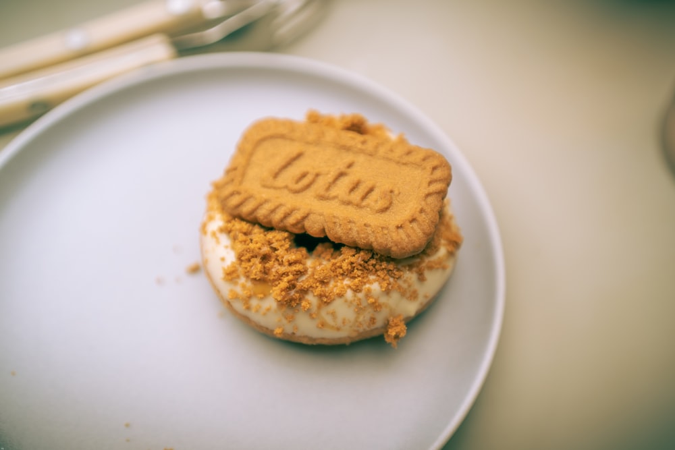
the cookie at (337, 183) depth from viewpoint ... 15 centimeters.
